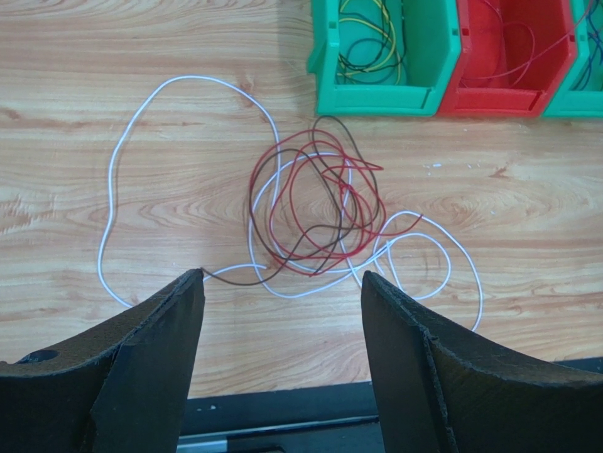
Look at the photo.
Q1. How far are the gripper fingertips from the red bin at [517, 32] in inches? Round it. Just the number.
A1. 18

